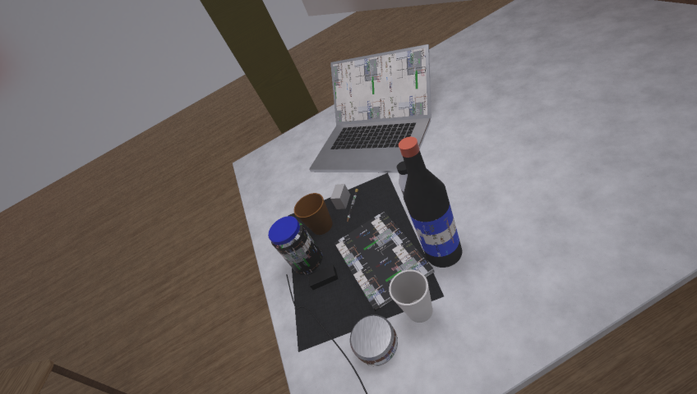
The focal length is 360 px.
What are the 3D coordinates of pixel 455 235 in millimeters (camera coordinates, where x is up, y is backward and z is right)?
(-74, -685, 207)

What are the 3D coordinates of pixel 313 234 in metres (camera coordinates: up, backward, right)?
(-0.098, -0.936, -0.092)

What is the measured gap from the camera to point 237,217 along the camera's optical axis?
8.511 ft

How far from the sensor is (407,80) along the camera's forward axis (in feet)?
3.576

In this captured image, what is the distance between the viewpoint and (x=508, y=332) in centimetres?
60.1

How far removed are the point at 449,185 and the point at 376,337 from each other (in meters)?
0.421

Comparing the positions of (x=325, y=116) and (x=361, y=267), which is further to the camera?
(x=325, y=116)

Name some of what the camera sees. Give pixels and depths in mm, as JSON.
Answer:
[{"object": "book", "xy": [380, 257], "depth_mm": 791}, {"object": "cup", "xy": [410, 292], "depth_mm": 683}, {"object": "can", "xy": [374, 340], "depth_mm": 640}]

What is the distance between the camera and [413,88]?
108.7cm

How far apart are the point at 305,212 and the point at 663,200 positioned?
29.43 inches

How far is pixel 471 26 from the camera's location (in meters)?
1.419

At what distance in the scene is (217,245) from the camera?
245.8 cm

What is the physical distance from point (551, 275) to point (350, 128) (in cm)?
76.7

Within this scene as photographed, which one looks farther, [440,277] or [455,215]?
[455,215]

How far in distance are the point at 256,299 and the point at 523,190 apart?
162.4 cm

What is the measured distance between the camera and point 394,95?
112.3cm

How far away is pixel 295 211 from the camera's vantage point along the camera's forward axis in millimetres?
894

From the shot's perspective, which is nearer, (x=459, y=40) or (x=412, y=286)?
(x=412, y=286)
